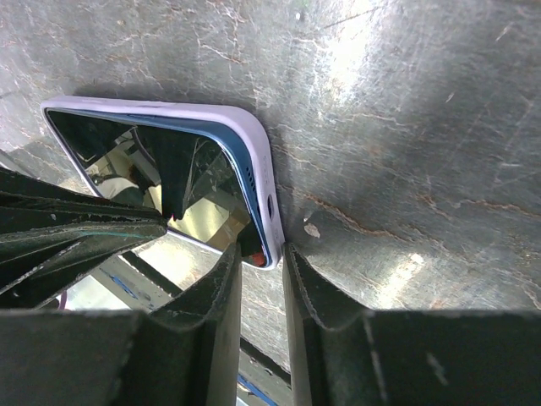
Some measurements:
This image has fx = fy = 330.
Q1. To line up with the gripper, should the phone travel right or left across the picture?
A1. right

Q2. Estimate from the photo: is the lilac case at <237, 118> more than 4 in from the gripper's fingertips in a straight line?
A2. no

